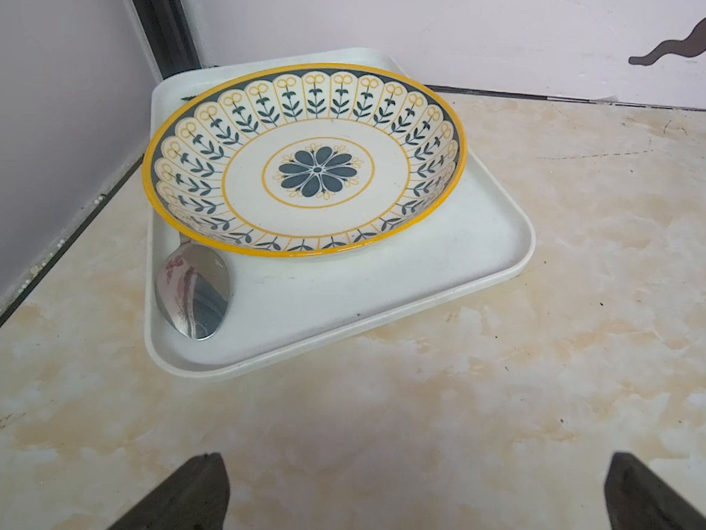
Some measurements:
Prompt: The spoon seen at (194, 292) is where the white tray seen at (387, 277) has to end up. Which way does it move, left or right?
Response: left

Prompt: Taking the patterned plate seen at (305, 163) as the fixed target, in which direction, right or left, must the spoon seen at (194, 292) travel within the frame?
Response: right

Prompt: The spoon seen at (194, 292) won't move. To reach it, does the patterned plate seen at (305, 163) go up or down in the image?
Response: down

Prompt: As seen in the frame, should the white tray seen at (387, 277) be carried up or down to reach the patterned plate seen at (305, 163)?
Response: up

